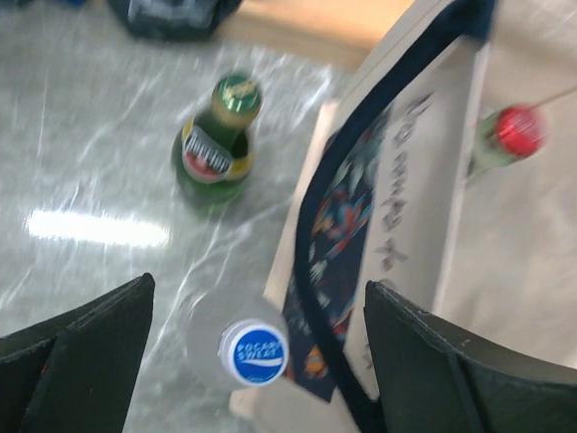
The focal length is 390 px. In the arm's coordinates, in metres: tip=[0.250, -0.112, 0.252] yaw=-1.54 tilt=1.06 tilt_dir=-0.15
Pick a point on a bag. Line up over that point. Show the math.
Bag: at (425, 209)
Where the gripper would land: (193, 295)
Offset right in the image ≈ 0.094 m
Offset up in the image ≈ 0.043 m
Image right, in the arm's axes = (cos(yaw), sin(yaw)) = (cos(-1.54), sin(-1.54)) = (0.031, -1.000)
Image up, in the arm's axes = (-sin(yaw), cos(yaw)) = (1.000, 0.031)
Move = offset right × image right + offset up × image up = 0.094 × (0.031, -1.000) + 0.043 × (1.000, 0.031) = (0.046, -0.093) m
Goal = tip + move = (0.250, -0.112) + (0.046, -0.093) = (0.296, -0.205) m
Distance to move = √(0.046² + (-0.093)²) = 0.104 m
Already lined up (within 0.02 m)? 0.104 ≥ 0.02, so no
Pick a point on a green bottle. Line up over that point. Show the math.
Green bottle: at (216, 144)
Where the gripper would land: (193, 295)
Offset right in the image ≈ -0.004 m
Offset up in the image ≈ 0.096 m
Image right, in the arm's axes = (cos(yaw), sin(yaw)) = (cos(-1.54), sin(-1.54)) = (0.031, -1.000)
Image up, in the arm's axes = (-sin(yaw), cos(yaw)) = (1.000, 0.031)
Move = offset right × image right + offset up × image up = -0.004 × (0.031, -1.000) + 0.096 × (1.000, 0.031) = (0.096, 0.007) m
Goal = tip + move = (0.250, -0.112) + (0.096, 0.007) = (0.346, -0.105) m
Distance to move = √(0.096² + 0.007²) = 0.096 m
Already lined up (within 0.02 m)? 0.096 ≥ 0.02, so no
